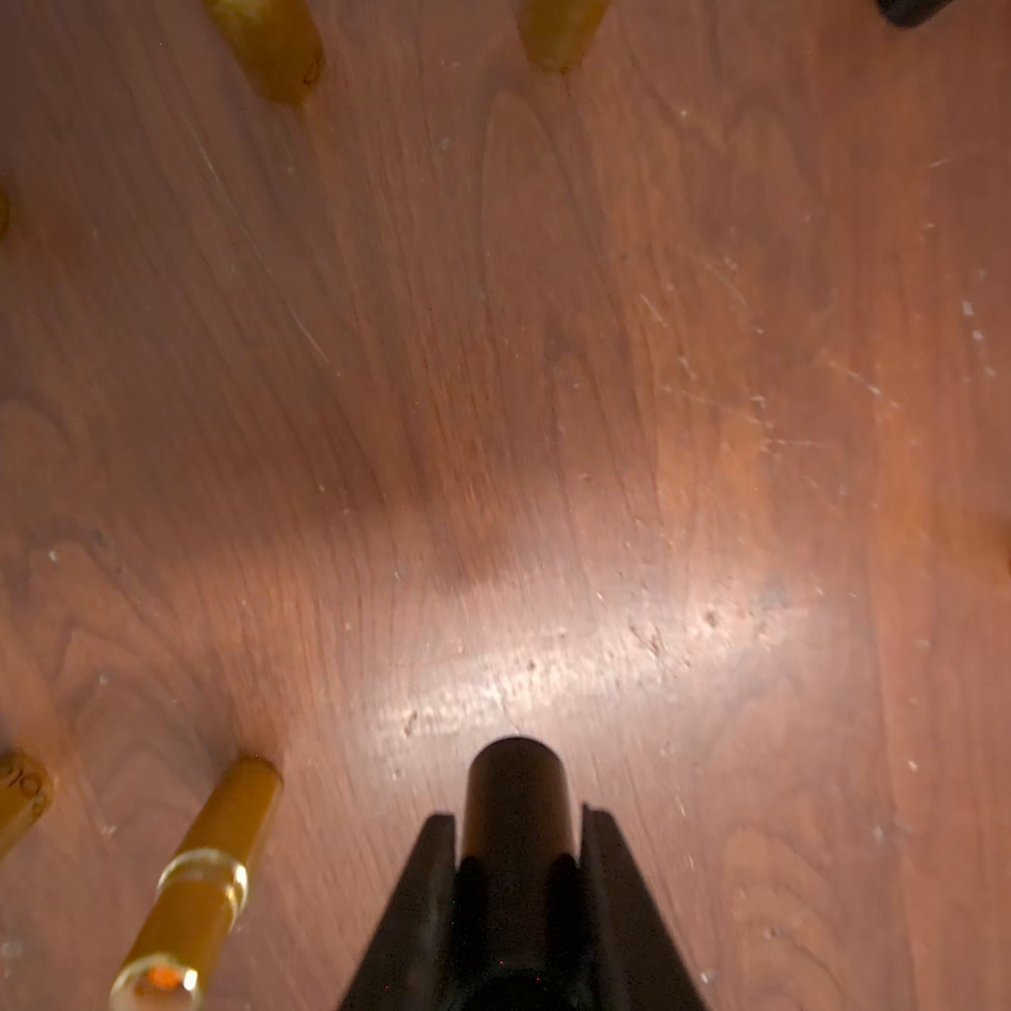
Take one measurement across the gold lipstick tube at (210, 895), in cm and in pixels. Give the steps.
Physical span: about 1.9 cm
Edges: (162, 874), (241, 909)
Span in pixels = sqrt((241 - 162)^2 + (909 - 874)^2) = 86 px
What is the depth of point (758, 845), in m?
0.194
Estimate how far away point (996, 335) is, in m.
0.173
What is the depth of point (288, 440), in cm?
15.5
